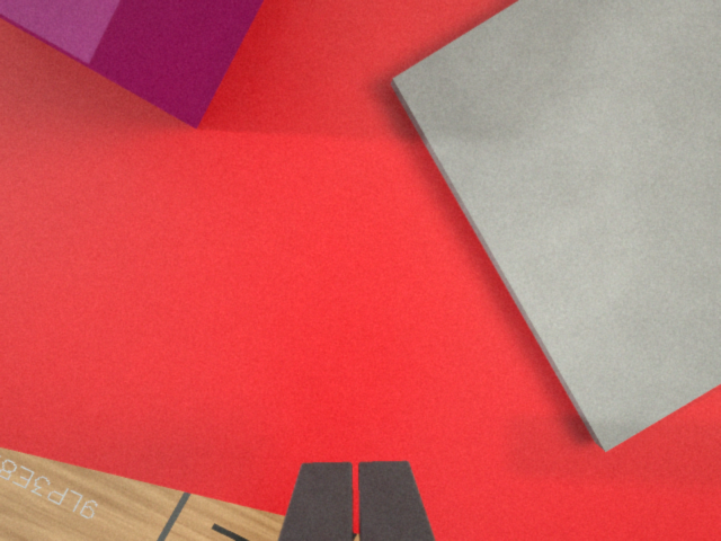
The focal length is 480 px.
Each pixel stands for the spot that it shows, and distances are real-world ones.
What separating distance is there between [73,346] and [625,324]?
13.1 centimetres

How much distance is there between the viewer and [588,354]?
0.372 ft

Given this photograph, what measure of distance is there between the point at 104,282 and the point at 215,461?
5.1cm

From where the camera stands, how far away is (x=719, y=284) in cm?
11.3

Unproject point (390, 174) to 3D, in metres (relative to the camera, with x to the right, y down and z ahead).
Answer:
(0.007, -0.023, 0.111)

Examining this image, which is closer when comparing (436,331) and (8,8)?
(8,8)

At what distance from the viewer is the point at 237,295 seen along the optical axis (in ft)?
0.370

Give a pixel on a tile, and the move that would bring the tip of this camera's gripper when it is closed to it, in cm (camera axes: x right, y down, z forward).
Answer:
[593,188], offset (5.4, -6.2, 1.9)

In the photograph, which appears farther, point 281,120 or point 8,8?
point 281,120

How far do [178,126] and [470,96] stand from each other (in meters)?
0.066

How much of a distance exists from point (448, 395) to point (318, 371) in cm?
3.3

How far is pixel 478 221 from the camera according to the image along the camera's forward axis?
108 millimetres

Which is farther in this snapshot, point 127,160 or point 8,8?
point 127,160

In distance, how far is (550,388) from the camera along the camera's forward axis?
11.9cm

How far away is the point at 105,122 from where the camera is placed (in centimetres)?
10.7

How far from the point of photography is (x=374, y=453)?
119 millimetres

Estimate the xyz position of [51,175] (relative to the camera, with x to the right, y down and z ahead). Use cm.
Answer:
(-7.0, -2.2, 10.8)

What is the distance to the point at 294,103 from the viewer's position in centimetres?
10.8
